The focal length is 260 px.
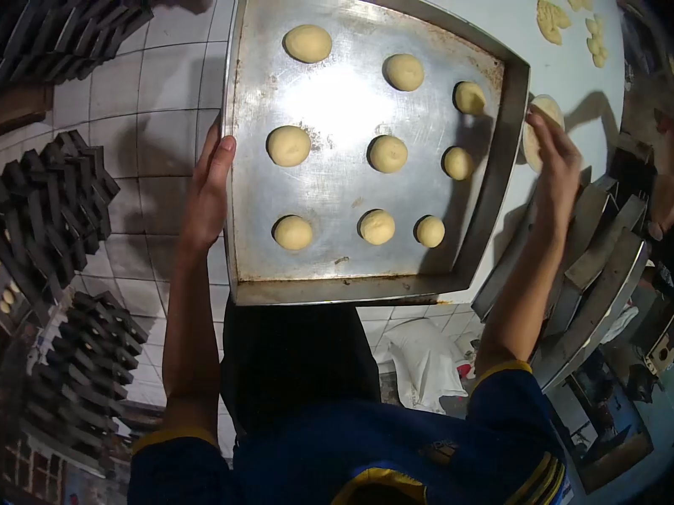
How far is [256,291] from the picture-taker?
39.2cm

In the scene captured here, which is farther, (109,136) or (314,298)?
(109,136)

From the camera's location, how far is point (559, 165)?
8.84 inches

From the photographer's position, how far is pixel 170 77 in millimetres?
703

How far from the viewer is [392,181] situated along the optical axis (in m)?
0.39

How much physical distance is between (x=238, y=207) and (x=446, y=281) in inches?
16.12

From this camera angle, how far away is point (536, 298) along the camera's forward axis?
291 millimetres

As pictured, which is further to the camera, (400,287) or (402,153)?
(400,287)

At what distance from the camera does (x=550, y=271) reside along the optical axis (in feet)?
0.90

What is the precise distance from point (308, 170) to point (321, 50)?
165mm

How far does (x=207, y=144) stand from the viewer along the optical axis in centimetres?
25.9

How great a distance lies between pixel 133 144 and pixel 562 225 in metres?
1.35

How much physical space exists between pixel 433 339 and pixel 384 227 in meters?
1.55

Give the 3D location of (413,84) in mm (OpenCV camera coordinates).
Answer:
(105, -225, 290)

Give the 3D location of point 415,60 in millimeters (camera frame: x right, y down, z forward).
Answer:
(108, -258, 272)

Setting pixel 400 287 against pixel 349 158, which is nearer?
pixel 349 158

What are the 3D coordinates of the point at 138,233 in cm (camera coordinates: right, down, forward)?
(-95.5, -9.4, 99.8)

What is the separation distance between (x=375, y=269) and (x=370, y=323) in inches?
57.30

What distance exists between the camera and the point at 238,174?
318mm

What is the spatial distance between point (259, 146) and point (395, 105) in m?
0.20

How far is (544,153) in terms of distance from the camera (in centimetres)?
23.9
